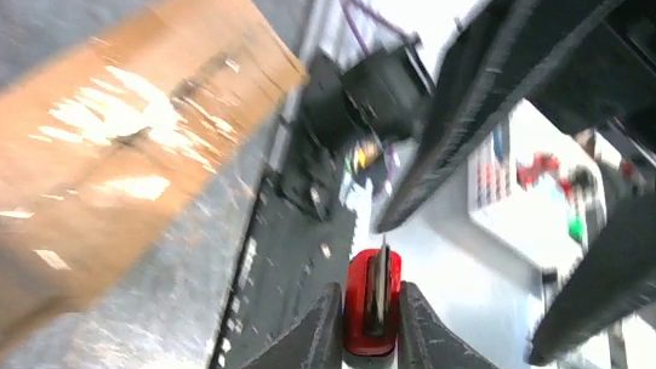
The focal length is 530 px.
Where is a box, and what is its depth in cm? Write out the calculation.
Location: (47, 185)
Edge pixels: (28, 74), (138, 259)
Span in pixels = sqrt((138 - 28)**2 + (259 - 74)**2) = 215 px
True span ~ 8.2 cm
Distance from the camera = focal length * true span / span in pixels = 530 * 8.2 / 215 = 20.2 cm
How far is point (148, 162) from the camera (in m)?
0.226
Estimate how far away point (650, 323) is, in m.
0.917
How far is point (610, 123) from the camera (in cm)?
18.8
